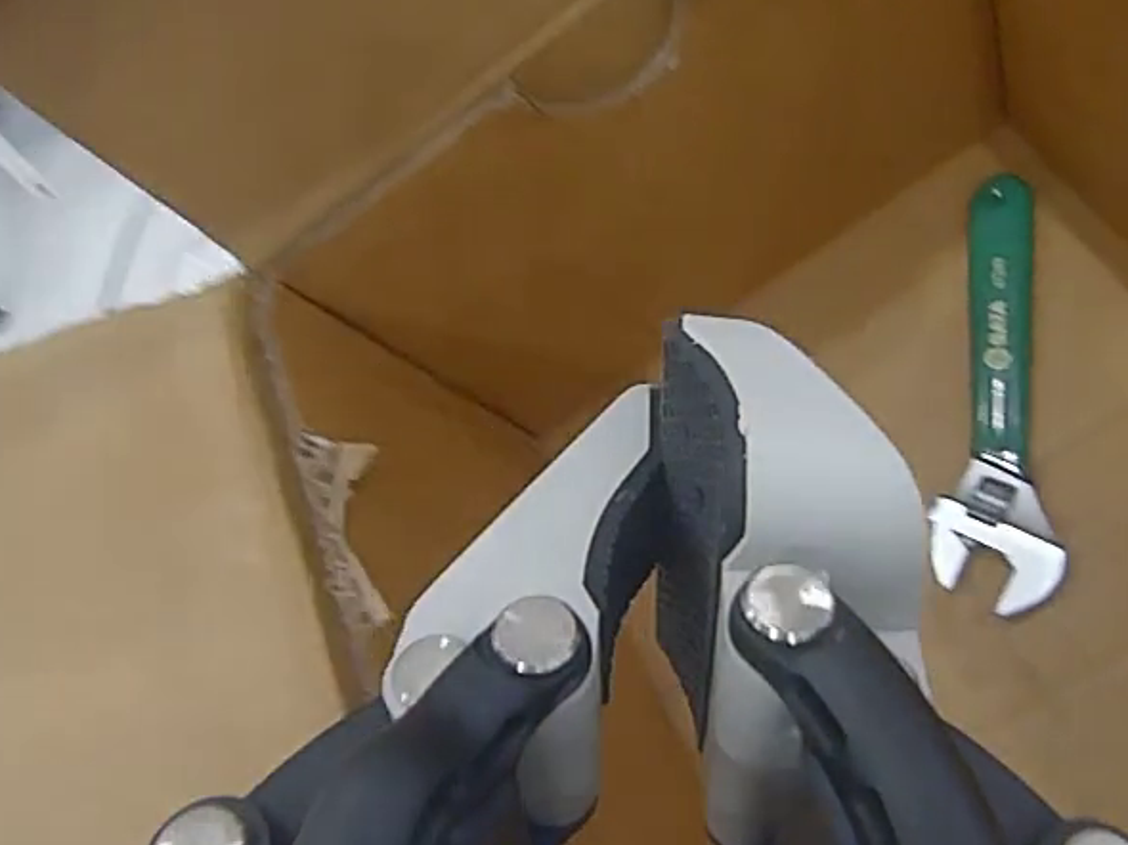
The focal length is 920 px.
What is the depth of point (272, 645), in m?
0.183
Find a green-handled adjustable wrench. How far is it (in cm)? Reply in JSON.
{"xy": [991, 509], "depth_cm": 29.4}
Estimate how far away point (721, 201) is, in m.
0.303
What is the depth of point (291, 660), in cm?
18.1
